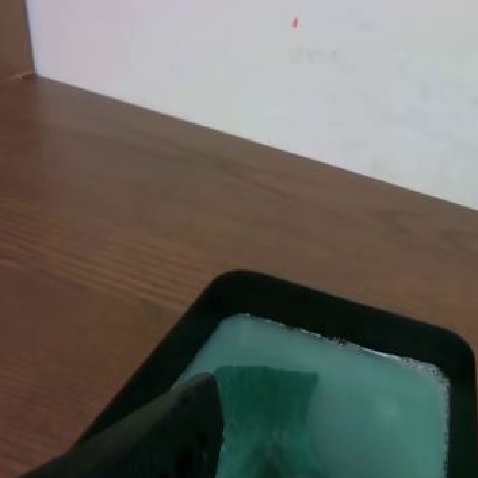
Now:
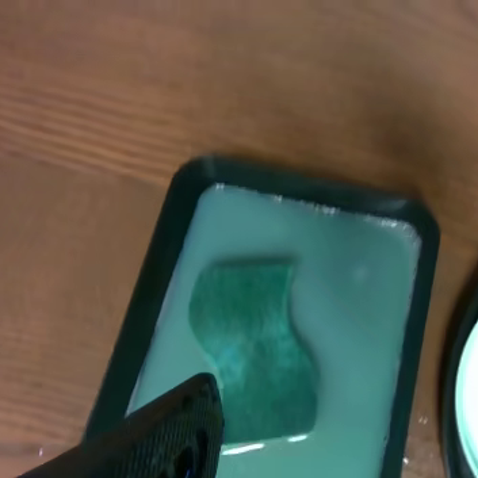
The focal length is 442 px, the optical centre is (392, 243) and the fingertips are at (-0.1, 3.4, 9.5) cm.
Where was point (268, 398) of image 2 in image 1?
out of view
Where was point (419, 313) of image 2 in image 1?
[465, 444]
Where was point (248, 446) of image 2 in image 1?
out of view
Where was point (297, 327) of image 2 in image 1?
[317, 451]
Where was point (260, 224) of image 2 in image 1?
[281, 348]
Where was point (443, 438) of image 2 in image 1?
out of view
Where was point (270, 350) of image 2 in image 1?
[289, 460]
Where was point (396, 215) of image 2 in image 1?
[423, 357]
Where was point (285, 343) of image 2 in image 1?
[308, 459]
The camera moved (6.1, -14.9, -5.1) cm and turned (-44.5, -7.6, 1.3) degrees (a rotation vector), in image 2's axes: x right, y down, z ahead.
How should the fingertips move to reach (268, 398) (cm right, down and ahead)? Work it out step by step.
Match in image 1: out of view, so can't triangulate
Depth by eye ~ 27.8 cm
Right of the camera ~ -7.9 cm
Down from the camera ~ 9.9 cm
Offset = (right, down, depth) - fingertips = (-7.9, 9.9, 27.8) - (-0.1, 3.4, 9.5) = (-7.8, 6.5, 18.3) cm
Between the fingers? no
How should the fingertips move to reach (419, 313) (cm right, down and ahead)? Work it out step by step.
Match in image 1: (465, 444)
Lens distortion: small
Corrected for the turn = (465, 444) rotated by (44.5, 7.6, -1.3) degrees = (527, 79)
Shift in y = 79 - 313 = -234 px
Pixels from centre = 79 - 243 = -164 px
Depth = (focal length * move down - pixels from centre * move ahead) / shift = (442 * (-14.9) - (-164) * (-5.1)) / (-234) = (-6585.8 - 836.4) / (-234) = -7422.2 / (-234) = 31.7 cm
Right of the camera = (x - centre x) * depth / focal length = (419 - 392) * 31.7 / 442 = 1.9 cm
Down from the camera = (y - centre y) * depth / focal length = (313 - 243) * 31.7 / 442 = 5.0 cm
Offset = (right, down, depth) - fingertips = (1.9, 5.0, 31.7) - (-0.1, 3.4, 9.5) = (2.0, 1.6, 22.2) cm
Between the fingers? no
